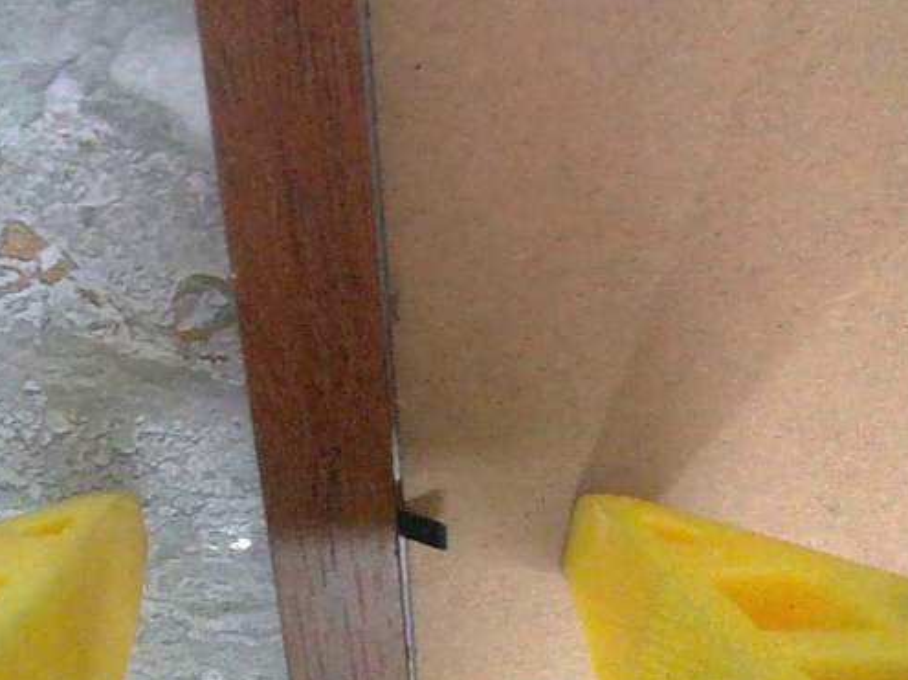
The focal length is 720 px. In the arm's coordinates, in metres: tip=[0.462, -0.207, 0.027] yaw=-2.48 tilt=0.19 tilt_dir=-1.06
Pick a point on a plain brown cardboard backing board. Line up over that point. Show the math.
Plain brown cardboard backing board: at (653, 28)
Spot straight below the gripper: (359, 510)
Error right in the picture ≈ 0.035 m
Error up in the picture ≈ 0.063 m
Picture right, in the arm's axes = (cos(yaw), sin(yaw)) = (cos(-2.48), sin(-2.48)) = (-0.789, -0.614)
Picture up, in the arm's axes = (-sin(yaw), cos(yaw)) = (0.614, -0.789)
Move = error right × picture right + error up × picture up = 0.035 × (-0.789, -0.614) + 0.063 × (0.614, -0.789) = (0.011, -0.071) m
Target = tip + move = (0.462, -0.207) + (0.011, -0.071) = (0.473, -0.278) m
Length of the move = √(0.011² + (-0.071)²) = 0.072 m
Lined up before the move (within 0.02 m)? 0.072 ≥ 0.02, so no
